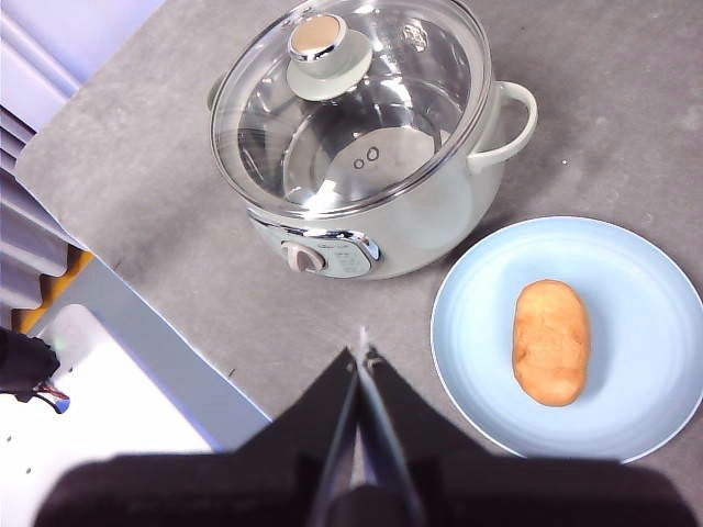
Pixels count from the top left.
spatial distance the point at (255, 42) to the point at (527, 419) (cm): 39
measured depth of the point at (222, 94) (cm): 44
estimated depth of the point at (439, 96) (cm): 47
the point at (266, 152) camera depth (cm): 46
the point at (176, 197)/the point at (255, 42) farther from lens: point at (176, 197)
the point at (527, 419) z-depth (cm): 38
